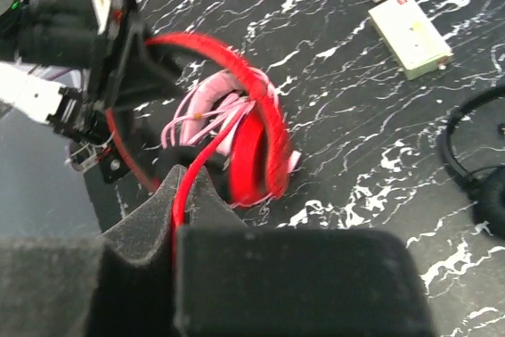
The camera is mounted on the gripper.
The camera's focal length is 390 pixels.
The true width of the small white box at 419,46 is 6.0 cm.
